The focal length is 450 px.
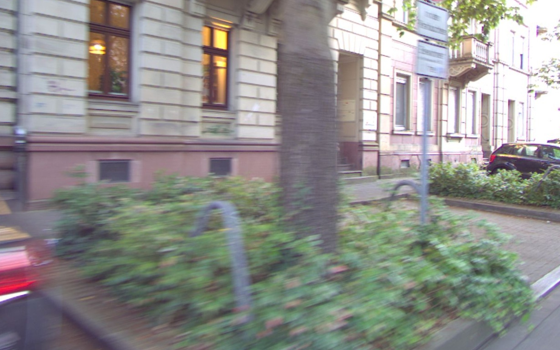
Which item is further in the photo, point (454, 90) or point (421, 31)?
point (454, 90)

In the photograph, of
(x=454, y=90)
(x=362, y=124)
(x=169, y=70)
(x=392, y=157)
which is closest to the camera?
(x=169, y=70)

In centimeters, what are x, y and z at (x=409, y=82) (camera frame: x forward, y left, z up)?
(1623, -456, 318)

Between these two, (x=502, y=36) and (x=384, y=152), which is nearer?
(x=384, y=152)

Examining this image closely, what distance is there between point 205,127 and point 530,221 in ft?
21.4

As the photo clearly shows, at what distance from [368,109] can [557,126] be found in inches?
1303

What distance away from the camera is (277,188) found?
10885mm

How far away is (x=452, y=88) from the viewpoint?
1853 cm

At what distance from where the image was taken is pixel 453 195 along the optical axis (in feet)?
35.6

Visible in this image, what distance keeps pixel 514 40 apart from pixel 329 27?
970 inches

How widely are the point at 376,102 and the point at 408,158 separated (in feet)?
9.26

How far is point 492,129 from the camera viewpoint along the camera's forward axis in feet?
72.6

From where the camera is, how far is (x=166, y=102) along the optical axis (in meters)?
8.70

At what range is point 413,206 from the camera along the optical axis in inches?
391

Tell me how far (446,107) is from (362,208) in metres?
10.2

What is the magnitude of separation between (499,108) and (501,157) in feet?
28.1

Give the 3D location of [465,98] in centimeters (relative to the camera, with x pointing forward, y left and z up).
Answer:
(1908, -762, 306)

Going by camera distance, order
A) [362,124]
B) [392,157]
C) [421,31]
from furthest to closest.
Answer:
[392,157], [362,124], [421,31]

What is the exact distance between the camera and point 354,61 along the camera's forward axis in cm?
1392

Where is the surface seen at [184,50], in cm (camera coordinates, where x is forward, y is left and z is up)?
(902, 197, 246)

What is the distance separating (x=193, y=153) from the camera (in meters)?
9.35

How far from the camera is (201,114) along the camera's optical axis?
9.58 m
